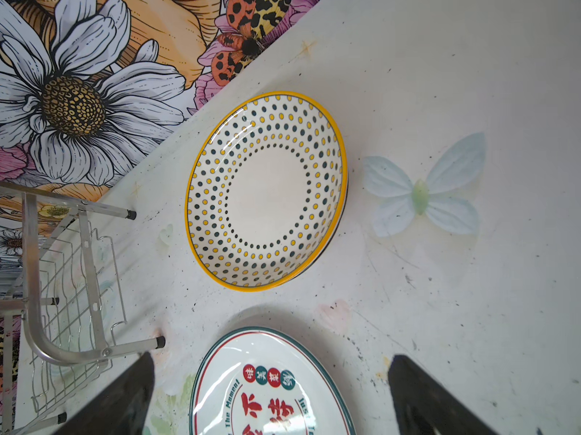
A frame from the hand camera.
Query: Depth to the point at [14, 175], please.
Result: The depth at the point at [14, 175] is 40.2 centimeters.
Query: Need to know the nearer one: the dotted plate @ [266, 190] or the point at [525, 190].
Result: In the depth comparison of the dotted plate @ [266, 190] and the point at [525, 190], the closer one is the point at [525, 190].
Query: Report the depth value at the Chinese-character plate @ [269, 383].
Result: By my estimate, the Chinese-character plate @ [269, 383] is 26.3 centimeters from the camera.
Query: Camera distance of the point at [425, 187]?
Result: The z-distance from the camera to the point at [425, 187] is 24.5 centimeters.
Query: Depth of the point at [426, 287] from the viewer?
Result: Measured from the camera, the point at [426, 287] is 22.7 centimeters away.
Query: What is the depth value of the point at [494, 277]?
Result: Relative to the camera, the point at [494, 277] sits at a depth of 21.0 centimeters.
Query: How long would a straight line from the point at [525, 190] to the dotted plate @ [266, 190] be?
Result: The straight-line distance between the point at [525, 190] and the dotted plate @ [266, 190] is 23.1 centimeters.
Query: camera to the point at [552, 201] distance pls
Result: Looking through the camera, the point at [552, 201] is about 20.7 centimeters away.
